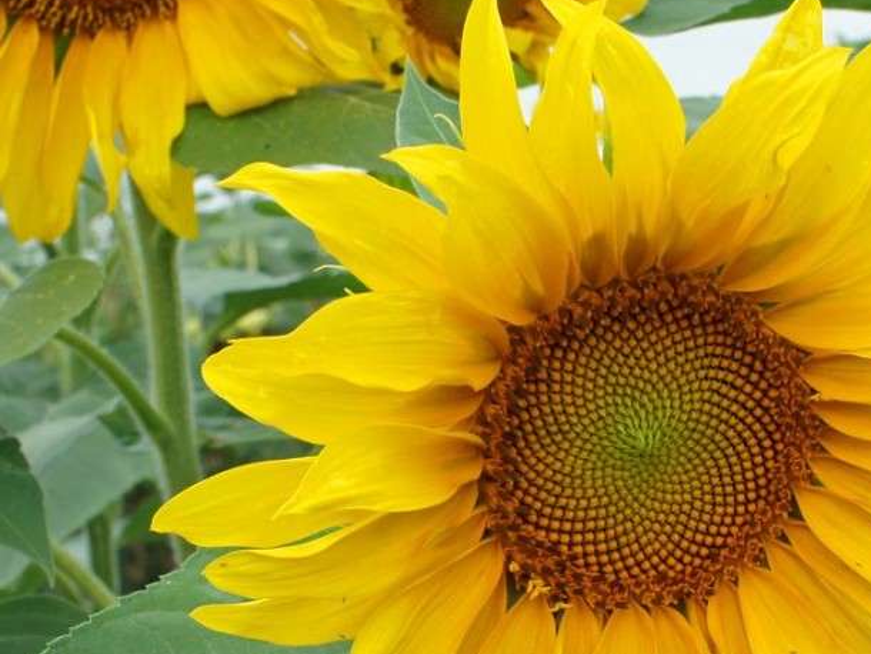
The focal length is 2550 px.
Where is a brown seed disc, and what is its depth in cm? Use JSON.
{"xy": [643, 441], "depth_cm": 64.0}
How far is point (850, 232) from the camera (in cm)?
60.2
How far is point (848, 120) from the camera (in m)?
0.580
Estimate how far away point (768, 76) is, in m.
0.564
